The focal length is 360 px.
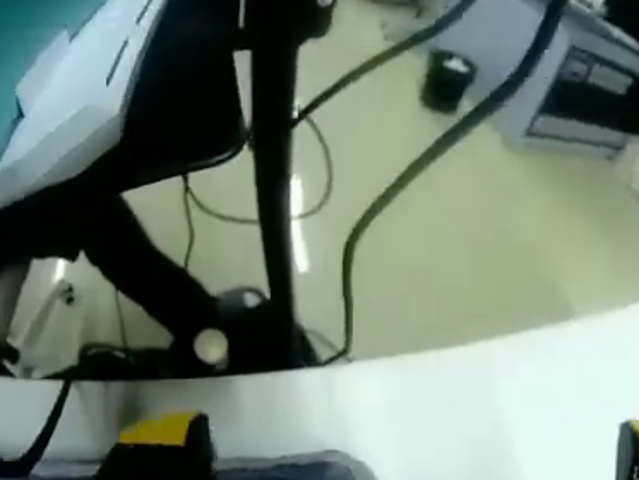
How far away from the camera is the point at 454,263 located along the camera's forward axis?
1213 millimetres

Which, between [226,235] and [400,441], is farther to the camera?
[226,235]

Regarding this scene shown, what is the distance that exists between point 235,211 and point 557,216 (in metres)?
1.379

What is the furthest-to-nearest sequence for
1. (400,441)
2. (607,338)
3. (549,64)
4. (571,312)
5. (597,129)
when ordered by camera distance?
(597,129) → (549,64) → (571,312) → (607,338) → (400,441)

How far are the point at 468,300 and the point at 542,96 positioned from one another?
3.448 feet

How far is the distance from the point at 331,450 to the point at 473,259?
3.980ft

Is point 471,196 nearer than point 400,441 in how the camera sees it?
No

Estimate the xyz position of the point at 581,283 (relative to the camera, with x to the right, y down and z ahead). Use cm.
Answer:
(104.1, 17.0, 118.6)

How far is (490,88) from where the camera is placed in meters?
1.669

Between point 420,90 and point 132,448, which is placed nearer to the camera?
point 132,448

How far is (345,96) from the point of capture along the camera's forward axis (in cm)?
181.1

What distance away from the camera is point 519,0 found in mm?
1259

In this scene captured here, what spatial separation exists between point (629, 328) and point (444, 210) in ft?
3.999

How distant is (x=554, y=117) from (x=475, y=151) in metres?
0.460

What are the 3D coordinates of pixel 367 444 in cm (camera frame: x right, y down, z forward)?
(1.8, 9.5, 15.0)

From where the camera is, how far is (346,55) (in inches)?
81.37

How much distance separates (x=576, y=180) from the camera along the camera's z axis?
159.1 cm

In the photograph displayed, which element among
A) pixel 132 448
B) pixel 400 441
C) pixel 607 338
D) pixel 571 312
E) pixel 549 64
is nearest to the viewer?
pixel 132 448

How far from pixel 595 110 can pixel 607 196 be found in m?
0.503

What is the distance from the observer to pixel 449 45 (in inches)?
75.20

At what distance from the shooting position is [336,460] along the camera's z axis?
145 millimetres

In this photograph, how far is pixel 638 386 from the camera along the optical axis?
16.1 cm

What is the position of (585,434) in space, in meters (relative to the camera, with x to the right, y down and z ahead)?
(0.146, 0.113, 0.146)
